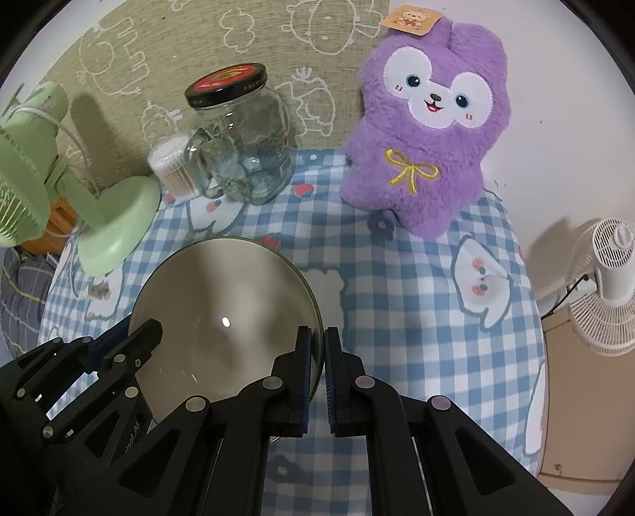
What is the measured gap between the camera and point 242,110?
6.15 inches

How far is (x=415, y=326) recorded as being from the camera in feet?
0.61

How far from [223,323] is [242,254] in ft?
0.18

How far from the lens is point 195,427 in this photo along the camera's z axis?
5.5 cm

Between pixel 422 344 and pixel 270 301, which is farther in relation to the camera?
pixel 422 344

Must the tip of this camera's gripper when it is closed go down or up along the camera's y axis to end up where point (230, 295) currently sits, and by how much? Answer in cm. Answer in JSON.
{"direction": "up", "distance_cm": 2.1}

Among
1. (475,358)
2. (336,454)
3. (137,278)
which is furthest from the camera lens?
(137,278)

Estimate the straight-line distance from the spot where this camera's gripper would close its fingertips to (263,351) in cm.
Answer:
4.9

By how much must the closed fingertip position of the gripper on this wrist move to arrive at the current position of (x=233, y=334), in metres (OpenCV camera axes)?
(-0.060, 0.007, 0.033)

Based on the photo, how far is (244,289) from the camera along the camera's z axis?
0.15 m

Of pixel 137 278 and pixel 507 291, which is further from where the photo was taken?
pixel 137 278

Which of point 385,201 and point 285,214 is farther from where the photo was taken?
point 285,214

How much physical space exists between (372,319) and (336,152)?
20.7cm

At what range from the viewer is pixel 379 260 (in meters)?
0.21

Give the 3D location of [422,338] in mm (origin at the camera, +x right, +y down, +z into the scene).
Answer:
(87, 54, 183)

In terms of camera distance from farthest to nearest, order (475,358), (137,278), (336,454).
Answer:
(137,278), (475,358), (336,454)

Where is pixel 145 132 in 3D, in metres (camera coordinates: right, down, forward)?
(-0.237, -0.196, 0.237)

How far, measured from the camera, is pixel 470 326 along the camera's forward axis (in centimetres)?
18.2

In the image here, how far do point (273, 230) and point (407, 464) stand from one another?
222 millimetres

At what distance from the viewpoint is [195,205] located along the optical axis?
0.855ft

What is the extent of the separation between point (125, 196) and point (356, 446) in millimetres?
404

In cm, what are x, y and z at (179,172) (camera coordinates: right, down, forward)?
(-15.5, -11.3, 23.0)

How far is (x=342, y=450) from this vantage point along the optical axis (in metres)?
0.15

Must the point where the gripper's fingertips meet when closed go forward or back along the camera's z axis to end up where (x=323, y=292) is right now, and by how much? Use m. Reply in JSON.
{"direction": "forward", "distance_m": 0.075}

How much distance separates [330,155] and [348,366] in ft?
0.85

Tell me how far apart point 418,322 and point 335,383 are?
13.3 centimetres

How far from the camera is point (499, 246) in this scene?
0.21 meters
